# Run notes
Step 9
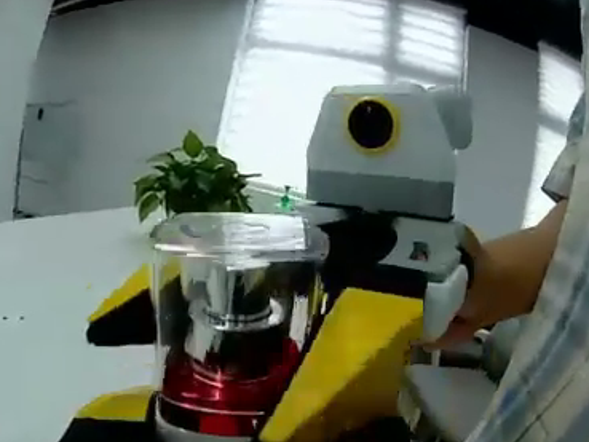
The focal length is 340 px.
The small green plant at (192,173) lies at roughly 0.9m from the camera.
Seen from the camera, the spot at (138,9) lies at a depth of 2.4m.
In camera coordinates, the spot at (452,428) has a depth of 0.8m.
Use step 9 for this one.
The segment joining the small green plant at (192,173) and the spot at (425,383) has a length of 1.1m.
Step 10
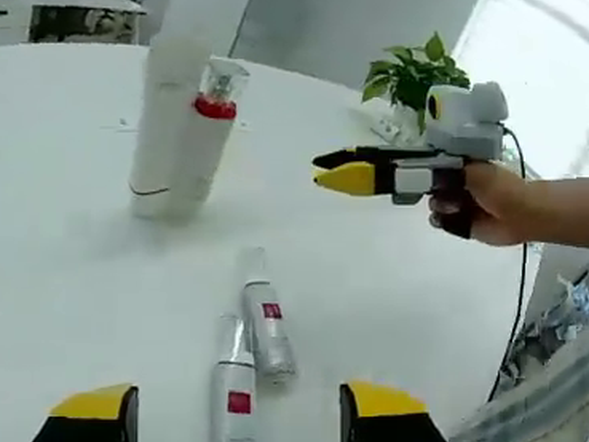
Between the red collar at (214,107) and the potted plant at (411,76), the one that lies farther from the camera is the potted plant.
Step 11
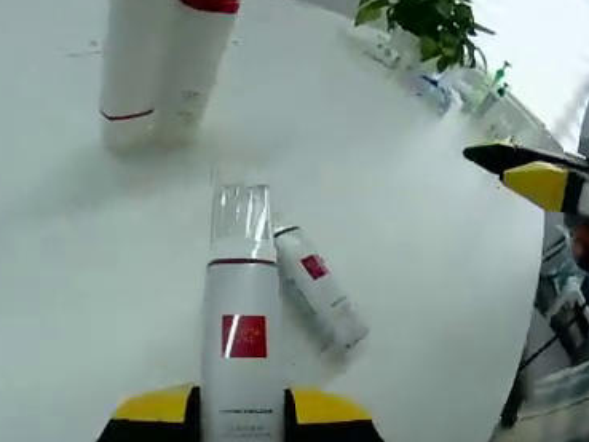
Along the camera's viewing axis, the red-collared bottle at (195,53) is 0.2m out.
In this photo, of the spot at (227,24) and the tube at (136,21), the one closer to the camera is the tube at (136,21).
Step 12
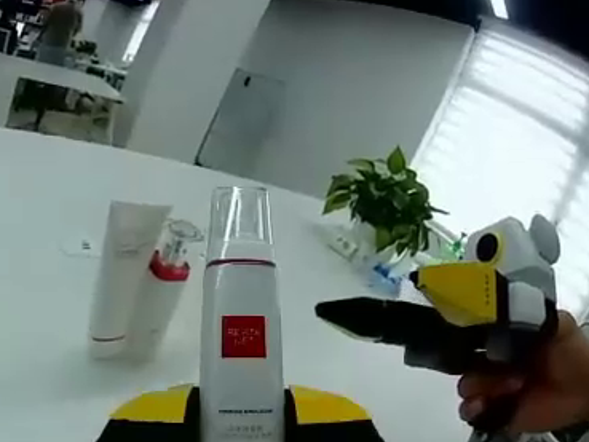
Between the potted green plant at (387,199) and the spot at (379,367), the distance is 0.5m.
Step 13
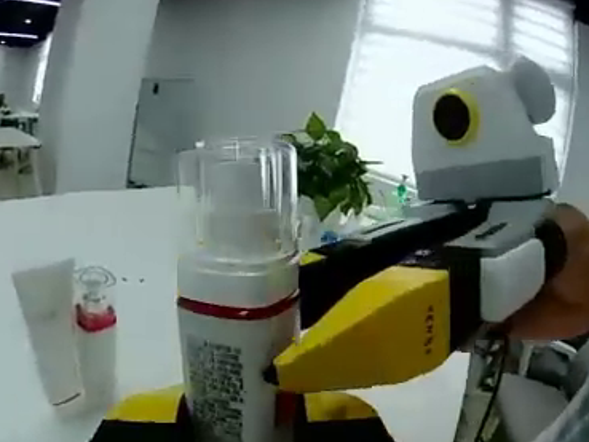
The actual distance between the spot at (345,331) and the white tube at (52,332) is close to 0.3m.
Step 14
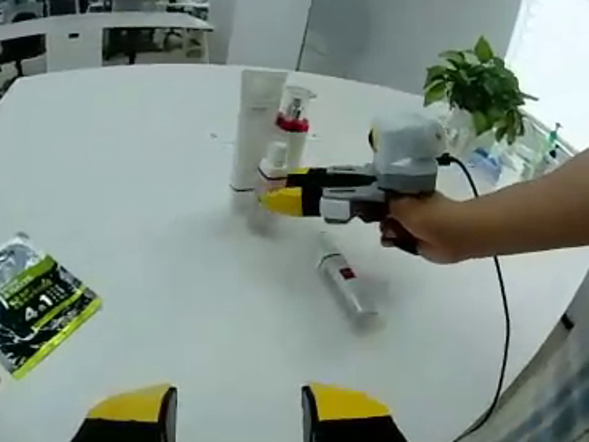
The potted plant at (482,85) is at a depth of 0.8m.
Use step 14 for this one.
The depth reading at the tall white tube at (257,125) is 0.4m.
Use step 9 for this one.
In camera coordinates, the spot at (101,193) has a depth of 2.6m.
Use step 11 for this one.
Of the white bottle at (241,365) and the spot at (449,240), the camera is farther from the spot at (449,240).
